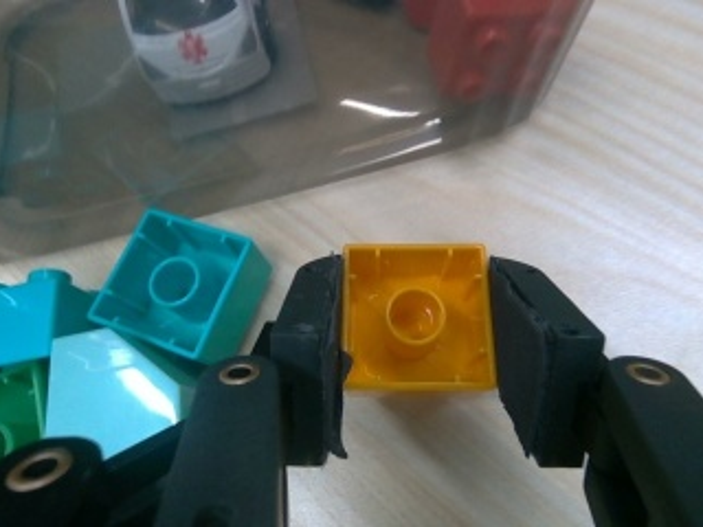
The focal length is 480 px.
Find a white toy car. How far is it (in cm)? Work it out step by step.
Position in the image: (198, 38)
Edges: (135, 51), (273, 51)
Apparent size = 273 - 135 = 138 px
Actual size ≈ 4.2 cm
Distance from the camera = focal length · actual size / apparent size = 480 · 4.2 / 138 = 14.6 cm
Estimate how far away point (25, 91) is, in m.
0.178
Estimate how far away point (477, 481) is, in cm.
11.4
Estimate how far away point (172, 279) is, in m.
0.122
